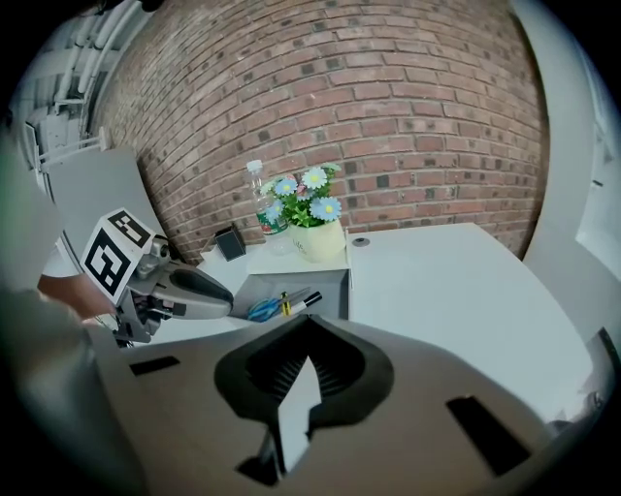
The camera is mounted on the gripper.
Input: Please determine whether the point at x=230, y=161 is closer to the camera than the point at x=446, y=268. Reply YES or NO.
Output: NO.
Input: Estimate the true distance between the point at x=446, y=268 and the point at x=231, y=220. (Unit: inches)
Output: 31.2 in.
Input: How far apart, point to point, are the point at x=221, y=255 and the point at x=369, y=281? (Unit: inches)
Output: 23.9 in.
